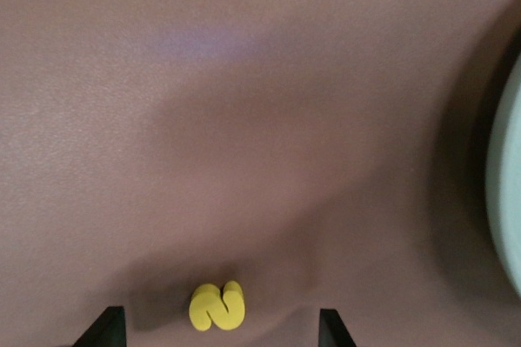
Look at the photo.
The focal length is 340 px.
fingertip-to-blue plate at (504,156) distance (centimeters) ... 13.3
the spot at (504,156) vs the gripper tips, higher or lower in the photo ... higher
